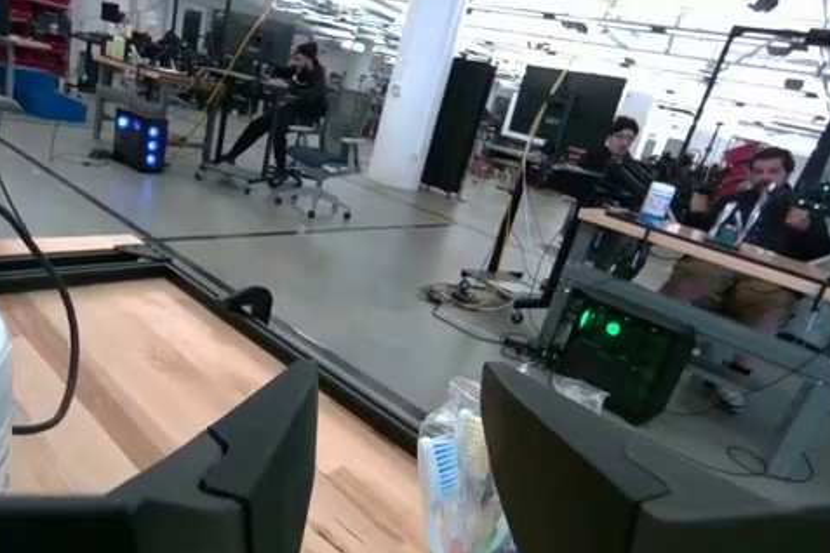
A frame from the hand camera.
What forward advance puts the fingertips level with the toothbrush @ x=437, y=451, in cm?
10.7
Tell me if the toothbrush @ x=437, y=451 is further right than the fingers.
Yep.
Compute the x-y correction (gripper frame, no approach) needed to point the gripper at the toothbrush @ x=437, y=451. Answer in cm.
right by 2.9; down by 9.5
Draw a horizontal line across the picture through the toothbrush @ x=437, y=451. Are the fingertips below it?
Nope.
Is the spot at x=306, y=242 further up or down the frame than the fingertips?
Up.
